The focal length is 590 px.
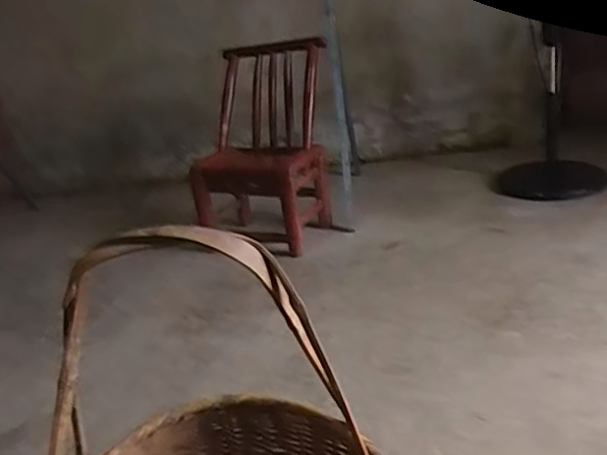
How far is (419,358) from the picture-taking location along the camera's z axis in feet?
4.224

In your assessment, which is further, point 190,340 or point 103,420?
point 190,340

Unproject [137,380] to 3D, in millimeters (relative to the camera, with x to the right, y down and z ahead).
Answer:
(-359, 333, 1281)

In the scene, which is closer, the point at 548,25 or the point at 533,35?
the point at 548,25

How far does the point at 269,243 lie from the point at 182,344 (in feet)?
1.243

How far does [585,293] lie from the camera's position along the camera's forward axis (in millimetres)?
1372

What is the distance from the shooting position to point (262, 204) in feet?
6.325

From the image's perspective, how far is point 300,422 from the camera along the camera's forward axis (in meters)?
0.821

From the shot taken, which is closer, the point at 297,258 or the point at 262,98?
the point at 297,258

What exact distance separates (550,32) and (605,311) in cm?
110.7

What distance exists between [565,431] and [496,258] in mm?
658

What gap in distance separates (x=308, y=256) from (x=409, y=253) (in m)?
0.295

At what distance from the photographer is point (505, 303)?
1.406 metres

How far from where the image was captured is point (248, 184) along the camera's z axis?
5.805 ft

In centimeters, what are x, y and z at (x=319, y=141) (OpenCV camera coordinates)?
(5.1, -27.0, 185.9)

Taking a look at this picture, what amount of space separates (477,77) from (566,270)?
109.0cm

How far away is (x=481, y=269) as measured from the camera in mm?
1569

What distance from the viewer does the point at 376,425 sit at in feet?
3.417

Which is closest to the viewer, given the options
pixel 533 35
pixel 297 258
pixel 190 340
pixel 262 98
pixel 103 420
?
pixel 103 420

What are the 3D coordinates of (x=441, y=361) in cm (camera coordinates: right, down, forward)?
(30.2, 29.4, 129.4)

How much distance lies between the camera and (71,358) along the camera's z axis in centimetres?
50.6

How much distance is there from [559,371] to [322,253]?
0.782 metres

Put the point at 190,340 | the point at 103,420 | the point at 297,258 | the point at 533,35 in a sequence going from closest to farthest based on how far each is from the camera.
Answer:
the point at 103,420 → the point at 190,340 → the point at 297,258 → the point at 533,35
